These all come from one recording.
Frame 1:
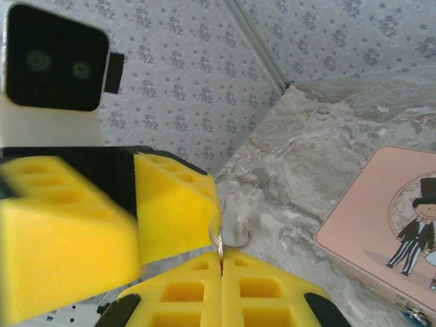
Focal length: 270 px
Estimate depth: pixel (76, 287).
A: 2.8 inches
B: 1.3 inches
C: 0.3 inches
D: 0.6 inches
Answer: A: 2.8 inches
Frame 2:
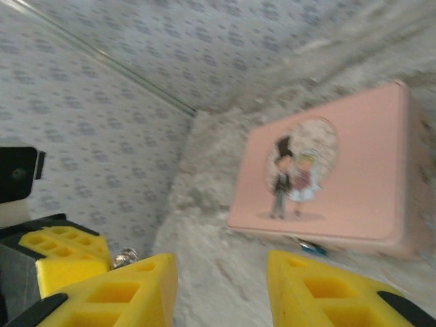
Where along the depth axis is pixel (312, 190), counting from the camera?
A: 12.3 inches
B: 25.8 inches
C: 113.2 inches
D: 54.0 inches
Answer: A: 12.3 inches
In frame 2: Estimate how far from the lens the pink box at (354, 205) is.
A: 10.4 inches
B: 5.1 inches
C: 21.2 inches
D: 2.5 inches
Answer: A: 10.4 inches
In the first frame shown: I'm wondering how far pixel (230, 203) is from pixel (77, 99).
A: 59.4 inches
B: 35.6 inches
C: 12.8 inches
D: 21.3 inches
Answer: D: 21.3 inches
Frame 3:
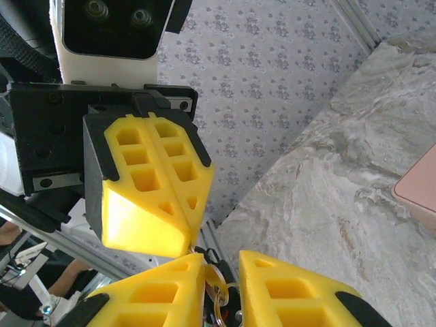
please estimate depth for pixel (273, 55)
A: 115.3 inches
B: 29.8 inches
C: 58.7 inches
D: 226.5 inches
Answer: B: 29.8 inches
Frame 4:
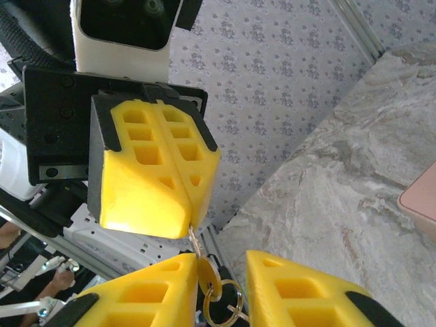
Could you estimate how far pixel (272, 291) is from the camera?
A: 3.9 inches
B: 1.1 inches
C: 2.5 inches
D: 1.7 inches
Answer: C: 2.5 inches
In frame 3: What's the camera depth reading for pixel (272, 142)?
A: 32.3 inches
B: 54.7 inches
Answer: A: 32.3 inches
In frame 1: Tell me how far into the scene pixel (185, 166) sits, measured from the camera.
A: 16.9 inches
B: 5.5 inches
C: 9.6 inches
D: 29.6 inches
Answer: B: 5.5 inches
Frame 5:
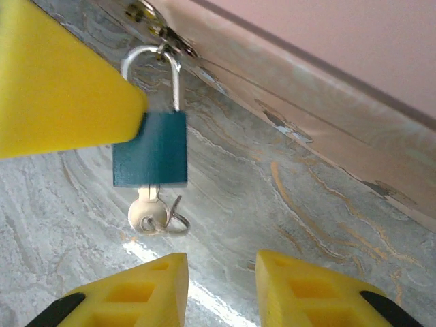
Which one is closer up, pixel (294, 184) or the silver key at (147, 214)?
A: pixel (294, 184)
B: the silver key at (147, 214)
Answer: B: the silver key at (147, 214)
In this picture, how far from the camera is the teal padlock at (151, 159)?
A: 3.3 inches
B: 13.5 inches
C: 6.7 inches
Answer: A: 3.3 inches
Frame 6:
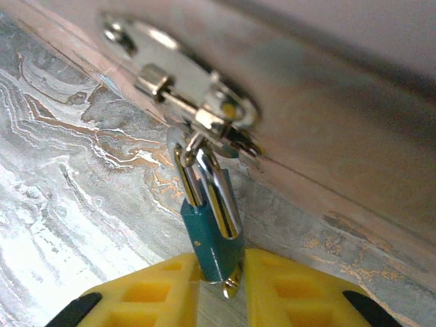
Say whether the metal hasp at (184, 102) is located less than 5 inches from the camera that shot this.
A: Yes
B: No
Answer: A: Yes
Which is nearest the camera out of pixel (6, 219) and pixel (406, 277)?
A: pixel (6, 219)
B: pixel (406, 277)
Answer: B: pixel (406, 277)
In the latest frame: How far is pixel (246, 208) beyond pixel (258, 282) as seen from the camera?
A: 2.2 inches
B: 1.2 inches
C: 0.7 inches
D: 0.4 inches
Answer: B: 1.2 inches
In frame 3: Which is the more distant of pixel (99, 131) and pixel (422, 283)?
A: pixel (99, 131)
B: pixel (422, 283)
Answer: B: pixel (422, 283)
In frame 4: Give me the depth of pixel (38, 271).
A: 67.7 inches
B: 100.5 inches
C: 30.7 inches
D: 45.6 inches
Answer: C: 30.7 inches
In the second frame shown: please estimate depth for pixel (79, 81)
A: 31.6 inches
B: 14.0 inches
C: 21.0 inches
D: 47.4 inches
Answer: A: 31.6 inches
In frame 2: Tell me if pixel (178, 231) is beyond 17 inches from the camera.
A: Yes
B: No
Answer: A: Yes
